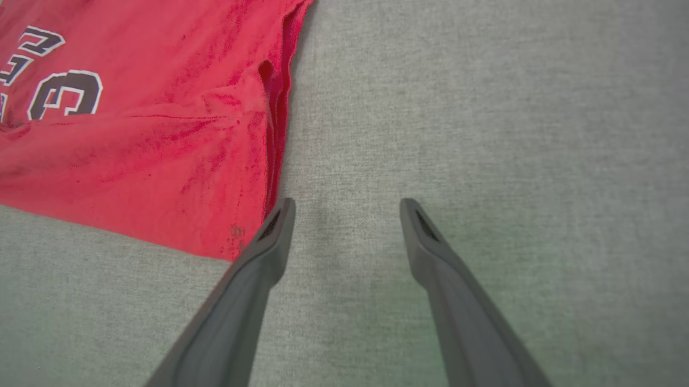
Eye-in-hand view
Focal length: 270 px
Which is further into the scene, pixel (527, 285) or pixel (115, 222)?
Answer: Probably pixel (115, 222).
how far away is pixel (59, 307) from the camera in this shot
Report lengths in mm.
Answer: It's 148 mm away.
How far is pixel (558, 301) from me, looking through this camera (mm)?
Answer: The camera is 100 mm from pixel (558, 301).
